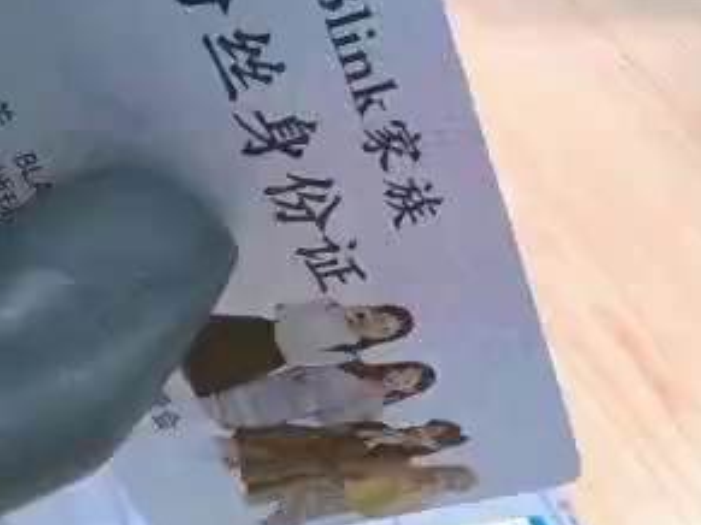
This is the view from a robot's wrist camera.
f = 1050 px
Query: From the surface at [615, 184], how far is the surface at [608, 198]?
Result: 1.0 cm
Query: From the surface at [514, 152], how far is the surface at [593, 201]?
(a) 1.3 cm
(b) 2.8 cm
Result: b
Query: From the surface at [550, 54], how far is the surface at [87, 506]?
(a) 15.8 cm
(b) 4.7 cm
(c) 8.6 cm
(d) 28.9 cm
Result: d
Query: Let me know the depth of the surface at [514, 152].
(a) 96.3 cm
(b) 58.0 cm
(c) 35.0 cm
(d) 21.1 cm
Result: c
Query: How far off is the surface at [615, 184] from whoever took this picture?
(a) 35.7 cm
(b) 65.9 cm
Result: a
